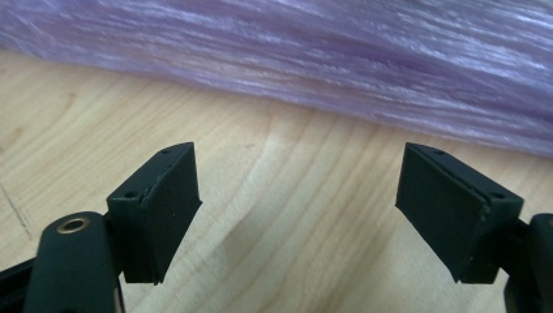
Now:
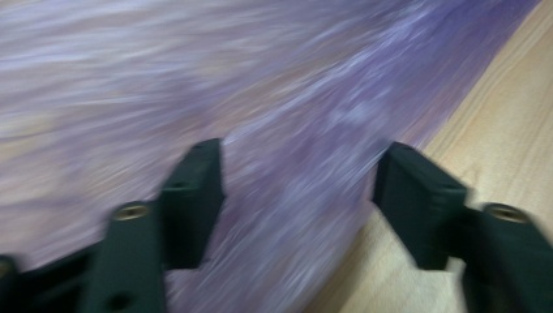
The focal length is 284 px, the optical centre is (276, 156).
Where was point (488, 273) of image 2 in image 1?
on the gripper
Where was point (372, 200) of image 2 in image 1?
on the gripper
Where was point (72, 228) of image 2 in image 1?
hidden
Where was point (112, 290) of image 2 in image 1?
on the gripper
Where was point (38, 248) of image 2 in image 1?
hidden
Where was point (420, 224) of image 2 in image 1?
on the gripper
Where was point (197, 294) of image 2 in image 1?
out of view
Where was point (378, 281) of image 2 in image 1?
out of view
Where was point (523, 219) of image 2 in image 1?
on the gripper
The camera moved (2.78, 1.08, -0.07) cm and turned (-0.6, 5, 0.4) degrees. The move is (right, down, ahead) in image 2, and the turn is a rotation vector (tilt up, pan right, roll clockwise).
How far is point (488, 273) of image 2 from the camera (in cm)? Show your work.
In image 1: it moves with the camera, so can't triangulate
Estimated depth ≈ 5.5 cm
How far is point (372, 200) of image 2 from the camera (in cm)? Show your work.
In image 1: it moves with the camera, so can't triangulate
Estimated depth ≈ 10.3 cm
